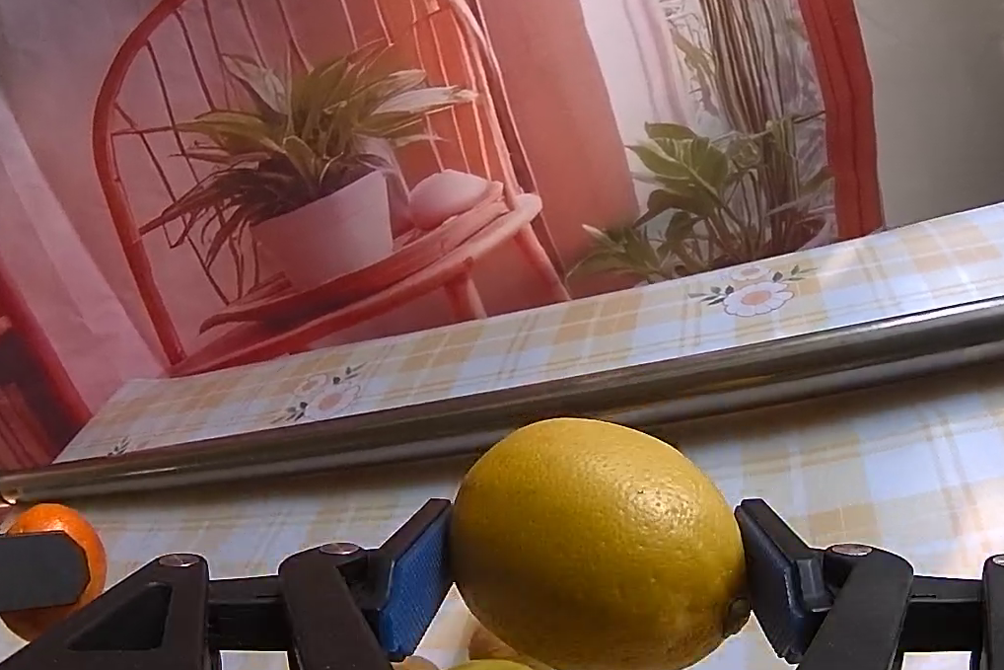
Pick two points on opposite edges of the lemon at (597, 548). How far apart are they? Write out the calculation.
Physical span ≈ 4.8 cm
Edge pixels: (453, 561), (738, 536)
Apparent span = sqrt((738 - 453)^2 + (561 - 536)^2) = 286 px
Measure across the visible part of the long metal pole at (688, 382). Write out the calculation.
Physical span ≈ 2.9 cm
Edge pixels: (684, 356), (695, 418)
Apparent span = sqrt((695 - 684)^2 + (418 - 356)^2) = 63 px
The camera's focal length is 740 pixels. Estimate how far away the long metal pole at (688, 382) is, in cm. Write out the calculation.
Distance = focal length * physical span / apparent span = 740 * 2.9 / 63 = 34.1 cm
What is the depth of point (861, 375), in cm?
31.7
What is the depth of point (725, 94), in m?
0.887
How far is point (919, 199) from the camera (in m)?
1.436
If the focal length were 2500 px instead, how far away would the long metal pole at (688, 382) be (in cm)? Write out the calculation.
Distance = focal length * physical span / apparent span = 2500 * 2.9 / 63 = 115.1 cm
